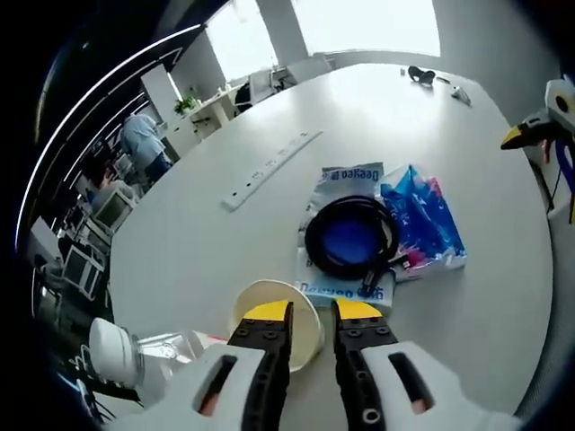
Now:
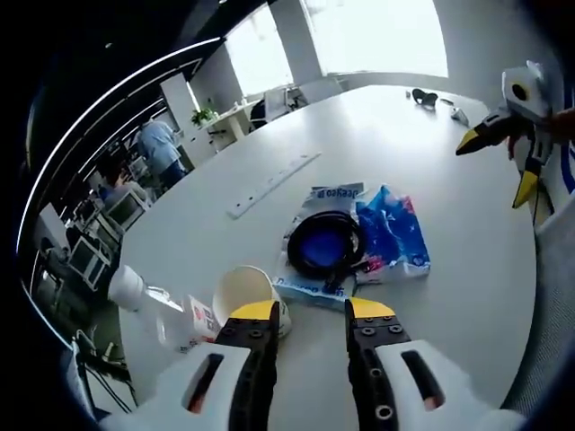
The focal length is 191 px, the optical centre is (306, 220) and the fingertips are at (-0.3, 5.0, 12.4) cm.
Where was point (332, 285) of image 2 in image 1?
[371, 287]
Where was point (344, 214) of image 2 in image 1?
[369, 198]
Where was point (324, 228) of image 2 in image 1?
[345, 216]
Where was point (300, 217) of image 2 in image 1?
[315, 205]
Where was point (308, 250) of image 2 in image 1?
[330, 243]
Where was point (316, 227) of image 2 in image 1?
[335, 215]
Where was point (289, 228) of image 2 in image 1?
[304, 219]
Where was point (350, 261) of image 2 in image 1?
[388, 256]
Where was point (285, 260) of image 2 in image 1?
[305, 259]
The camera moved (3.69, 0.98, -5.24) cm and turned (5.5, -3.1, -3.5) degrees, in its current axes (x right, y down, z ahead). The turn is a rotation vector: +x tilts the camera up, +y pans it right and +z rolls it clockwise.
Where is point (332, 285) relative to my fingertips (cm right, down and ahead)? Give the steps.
Same point in image 1: (371, 287)
Lens distortion: small
With the camera's turn undone = (371, 287) rotated by (-5.5, 3.1, 3.5) degrees = (381, 314)
Parallax in x = 381 - 332 = 49 px
Pixels from centre = 381 - 306 = 75 px
Depth = (focal length * move right - pixels from centre * move ahead) / parallax = (191 * 3.69 - 75 * (-5.24)) / 49 = (704.79 - (-393)) / 49 = 1097.79 / 49 = 22.4 cm
Right of the camera ~ 3.3 cm
Down from the camera ~ 8.0 cm
Offset = (right, down, depth) - fingertips = (3.3, 8.0, 22.4) - (-0.3, 5.0, 12.4) = (3.6, 3.0, 10.0) cm
If I closed now, would that point be between the fingertips? no
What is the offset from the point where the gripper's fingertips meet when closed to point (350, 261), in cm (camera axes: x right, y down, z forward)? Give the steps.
Same point in image 1: (388, 256)
Lens distortion: small
With the camera's turn undone = (388, 256) rotated by (-5.5, 3.1, 3.5) degrees = (400, 282)
Parallax in x = 400 - 350 = 50 px
Pixels from centre = 400 - 306 = 94 px
Depth = (focal length * move right - pixels from centre * move ahead) / parallax = (191 * 3.69 - 94 * (-5.24)) / 50 = (704.79 - (-492.56)) / 50 = 1197.35 / 50 = 23.9 cm
Right of the camera ~ 5.8 cm
Down from the camera ~ 5.4 cm
Offset = (right, down, depth) - fingertips = (5.8, 5.4, 23.9) - (-0.3, 5.0, 12.4) = (6.1, 0.4, 11.5) cm
If I closed now, would that point be between the fingertips? no
